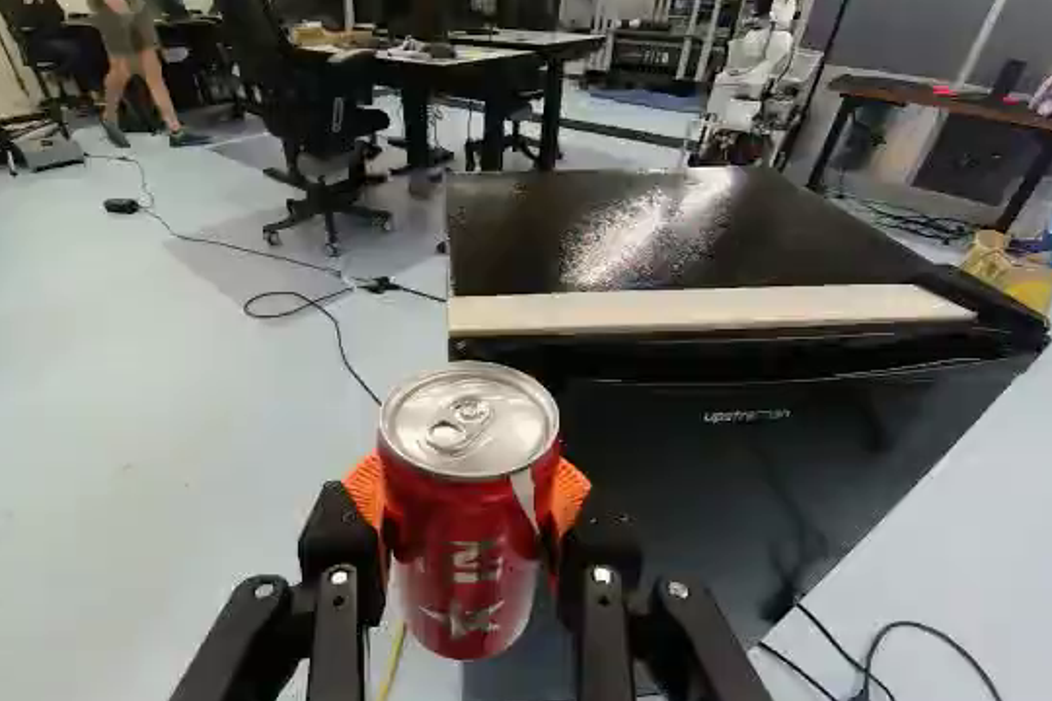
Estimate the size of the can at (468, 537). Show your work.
True size ≈ 12.4 cm
Edge pixels: (468, 363), (468, 659)
Size in pixels = 659 − 363 = 296 px
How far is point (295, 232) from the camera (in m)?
2.471
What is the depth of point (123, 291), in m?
1.988
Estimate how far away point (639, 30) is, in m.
5.332
